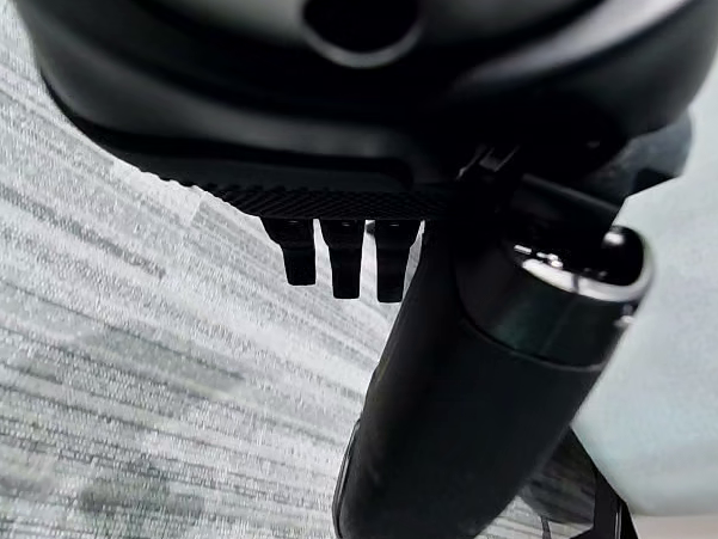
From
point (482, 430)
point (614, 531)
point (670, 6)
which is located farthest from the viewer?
point (614, 531)

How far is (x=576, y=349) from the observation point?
5.2 cm

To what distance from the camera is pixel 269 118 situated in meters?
0.051

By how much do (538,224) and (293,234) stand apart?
9.1 centimetres

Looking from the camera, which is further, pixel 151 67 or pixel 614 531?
pixel 614 531

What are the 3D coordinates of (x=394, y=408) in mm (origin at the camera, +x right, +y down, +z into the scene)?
(7, 26, 67)

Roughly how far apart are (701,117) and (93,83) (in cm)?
44.3

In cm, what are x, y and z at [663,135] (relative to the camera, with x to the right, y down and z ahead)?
(4.5, -2.0, 5.2)

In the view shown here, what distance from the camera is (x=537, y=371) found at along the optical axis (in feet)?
0.179

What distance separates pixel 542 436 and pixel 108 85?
0.274 ft

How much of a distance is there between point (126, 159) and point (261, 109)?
1.02 inches

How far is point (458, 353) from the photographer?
5.7 cm

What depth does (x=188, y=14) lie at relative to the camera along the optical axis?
0.043 metres

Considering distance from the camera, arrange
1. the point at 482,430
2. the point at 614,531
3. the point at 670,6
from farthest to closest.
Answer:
the point at 614,531 → the point at 482,430 → the point at 670,6

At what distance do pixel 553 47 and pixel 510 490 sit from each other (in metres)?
0.074

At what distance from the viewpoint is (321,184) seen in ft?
0.203

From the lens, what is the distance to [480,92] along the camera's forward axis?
4.7cm

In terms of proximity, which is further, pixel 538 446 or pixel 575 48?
pixel 538 446

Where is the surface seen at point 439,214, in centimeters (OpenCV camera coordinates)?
(1.5, -1.0, 6.8)

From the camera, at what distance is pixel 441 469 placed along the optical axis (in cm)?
6.7

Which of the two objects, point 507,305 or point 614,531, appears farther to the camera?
point 614,531

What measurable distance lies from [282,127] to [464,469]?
0.216 ft

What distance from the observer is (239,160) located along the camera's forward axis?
0.056 m
